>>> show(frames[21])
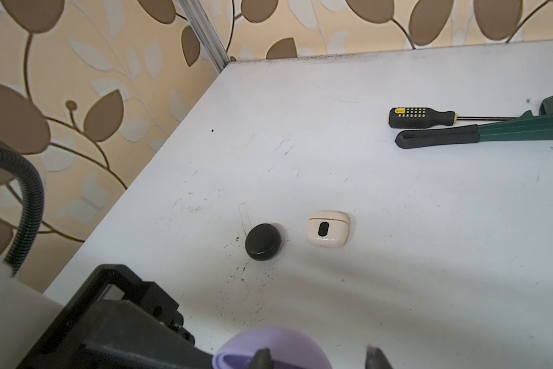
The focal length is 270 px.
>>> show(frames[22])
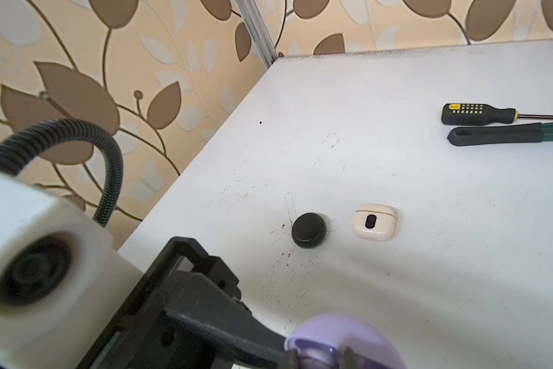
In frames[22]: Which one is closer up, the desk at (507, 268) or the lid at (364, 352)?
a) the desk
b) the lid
b
